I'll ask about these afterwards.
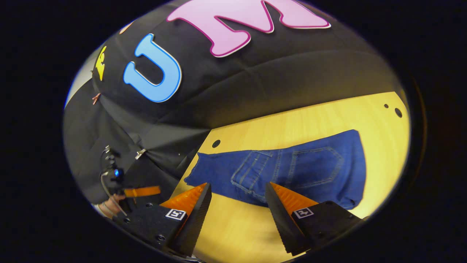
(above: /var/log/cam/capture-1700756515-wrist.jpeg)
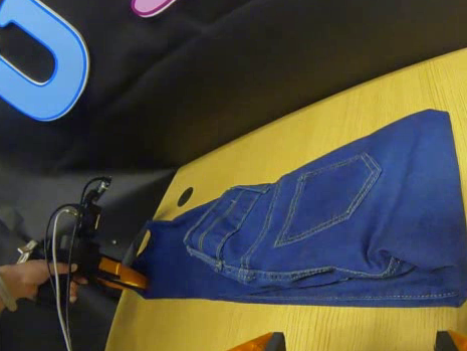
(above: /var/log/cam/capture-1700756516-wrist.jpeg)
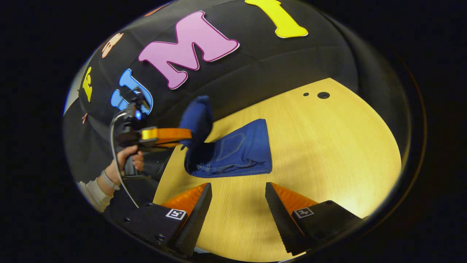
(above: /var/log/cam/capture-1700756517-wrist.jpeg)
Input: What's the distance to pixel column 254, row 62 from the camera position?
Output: Maybe 37.6 cm.
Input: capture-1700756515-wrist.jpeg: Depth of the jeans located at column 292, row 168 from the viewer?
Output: Close to 23.9 cm.
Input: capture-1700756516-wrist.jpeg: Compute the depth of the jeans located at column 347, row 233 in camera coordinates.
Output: It's about 26.4 cm away.
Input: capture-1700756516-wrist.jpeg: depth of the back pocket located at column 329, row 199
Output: 31.5 cm or so.
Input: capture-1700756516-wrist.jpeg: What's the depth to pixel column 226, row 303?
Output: About 38.7 cm from the camera.
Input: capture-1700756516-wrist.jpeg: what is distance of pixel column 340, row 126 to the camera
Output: Close to 42.8 cm.
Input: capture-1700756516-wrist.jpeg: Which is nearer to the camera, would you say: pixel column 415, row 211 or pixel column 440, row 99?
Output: Pixel column 415, row 211, I think.
